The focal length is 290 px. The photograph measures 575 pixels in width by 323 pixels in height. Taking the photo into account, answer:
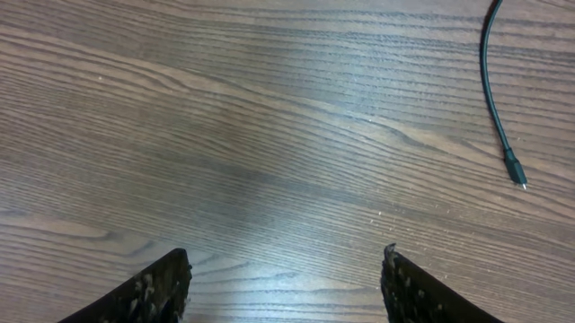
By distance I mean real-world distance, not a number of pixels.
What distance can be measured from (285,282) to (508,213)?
0.225 m

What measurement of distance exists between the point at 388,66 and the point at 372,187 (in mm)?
107

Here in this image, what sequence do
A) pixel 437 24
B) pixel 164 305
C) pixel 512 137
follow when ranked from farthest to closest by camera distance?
1. pixel 512 137
2. pixel 437 24
3. pixel 164 305

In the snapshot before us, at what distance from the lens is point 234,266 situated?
0.285 meters

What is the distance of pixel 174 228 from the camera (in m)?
0.276

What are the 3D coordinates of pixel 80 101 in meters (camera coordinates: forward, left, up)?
(0.250, 0.179, 0.052)

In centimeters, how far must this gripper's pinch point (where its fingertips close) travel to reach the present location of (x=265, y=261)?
20.0

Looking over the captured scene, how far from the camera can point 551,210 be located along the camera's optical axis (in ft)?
0.901

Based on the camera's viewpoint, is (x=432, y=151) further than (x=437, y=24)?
Yes

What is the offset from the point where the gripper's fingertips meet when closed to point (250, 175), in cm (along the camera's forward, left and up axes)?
(17.0, 3.4, 2.2)

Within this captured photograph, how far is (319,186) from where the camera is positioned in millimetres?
268

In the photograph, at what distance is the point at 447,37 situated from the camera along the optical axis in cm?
24.1

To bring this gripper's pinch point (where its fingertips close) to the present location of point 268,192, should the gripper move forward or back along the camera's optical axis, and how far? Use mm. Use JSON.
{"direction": "forward", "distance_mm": 173}

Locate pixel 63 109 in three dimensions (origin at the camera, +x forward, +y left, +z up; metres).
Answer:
(0.251, 0.195, 0.046)

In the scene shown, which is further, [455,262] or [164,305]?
[455,262]

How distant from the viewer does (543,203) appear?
273 mm

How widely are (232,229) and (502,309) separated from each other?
29.0 centimetres

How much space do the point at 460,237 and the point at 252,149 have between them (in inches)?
8.51

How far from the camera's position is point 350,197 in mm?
271

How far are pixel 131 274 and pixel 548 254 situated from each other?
1.352 ft

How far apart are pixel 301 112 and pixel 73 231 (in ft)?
0.798

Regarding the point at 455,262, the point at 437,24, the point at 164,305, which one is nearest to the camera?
the point at 164,305

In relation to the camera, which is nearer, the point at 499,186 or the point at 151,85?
the point at 151,85

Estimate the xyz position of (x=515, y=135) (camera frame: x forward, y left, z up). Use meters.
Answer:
(0.259, -0.204, 0.024)

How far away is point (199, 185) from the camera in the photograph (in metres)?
0.267

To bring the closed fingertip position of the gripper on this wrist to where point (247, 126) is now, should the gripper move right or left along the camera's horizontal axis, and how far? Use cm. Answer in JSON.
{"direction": "left", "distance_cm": 3.5}

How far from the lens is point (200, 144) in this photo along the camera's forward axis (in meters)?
0.258
